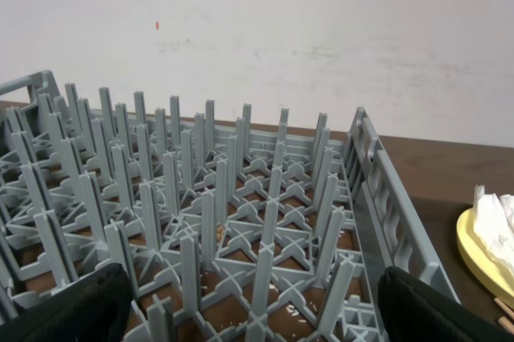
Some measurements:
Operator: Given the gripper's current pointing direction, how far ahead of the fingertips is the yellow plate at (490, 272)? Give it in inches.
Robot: Around 6.2 inches forward.
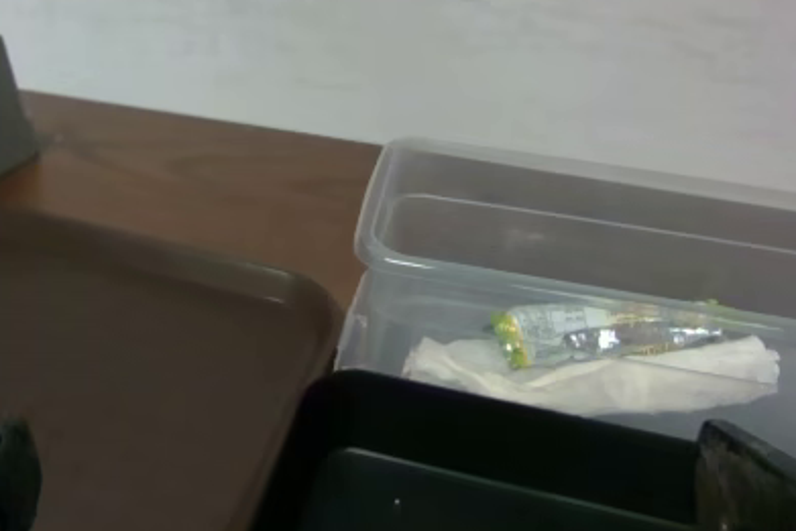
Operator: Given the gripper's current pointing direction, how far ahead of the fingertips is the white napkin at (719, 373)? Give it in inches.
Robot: Around 8.2 inches forward.
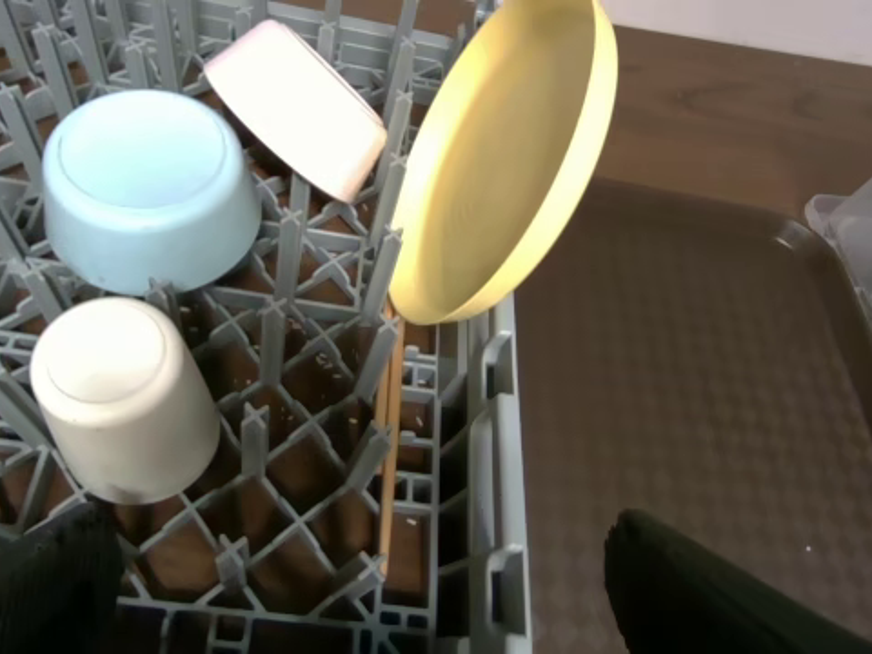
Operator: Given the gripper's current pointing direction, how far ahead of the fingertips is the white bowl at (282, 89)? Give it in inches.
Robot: Around 10.5 inches forward.
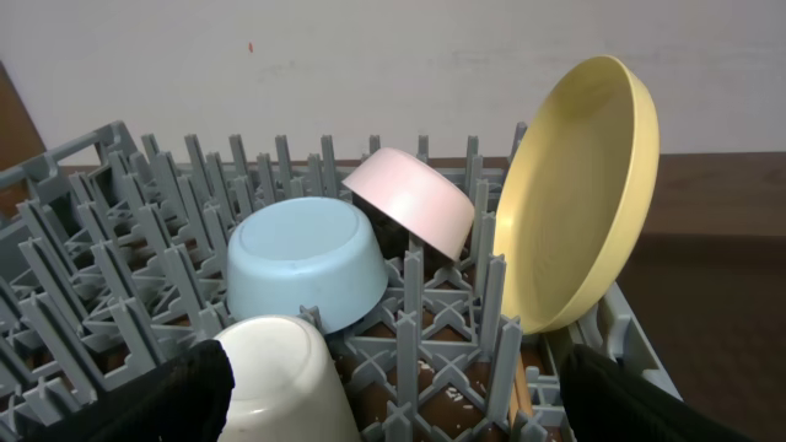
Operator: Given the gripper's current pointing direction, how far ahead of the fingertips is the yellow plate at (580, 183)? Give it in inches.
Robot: Around 7.5 inches forward.
